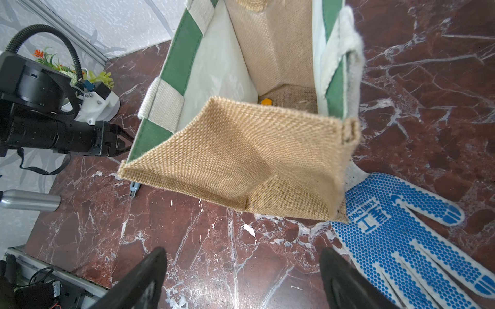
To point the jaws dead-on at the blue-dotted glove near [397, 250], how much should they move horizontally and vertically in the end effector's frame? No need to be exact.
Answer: 21 cm to the right and 12 cm down.
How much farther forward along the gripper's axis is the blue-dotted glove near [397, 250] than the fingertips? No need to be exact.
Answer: 10 cm.
